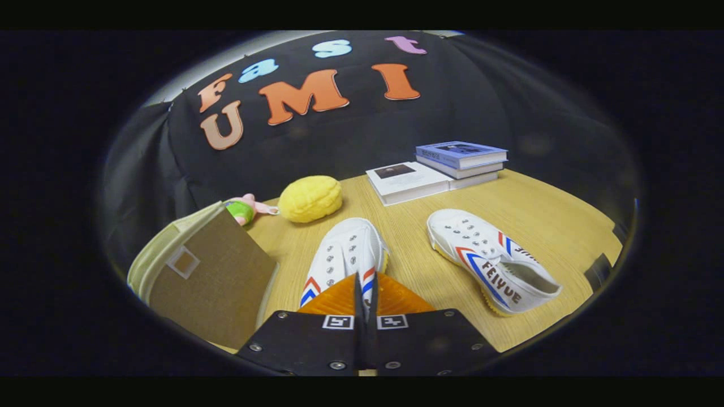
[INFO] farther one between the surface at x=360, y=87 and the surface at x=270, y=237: The surface at x=360, y=87
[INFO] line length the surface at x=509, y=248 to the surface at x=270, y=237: 17.6 inches
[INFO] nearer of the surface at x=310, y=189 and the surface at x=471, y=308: The surface at x=471, y=308
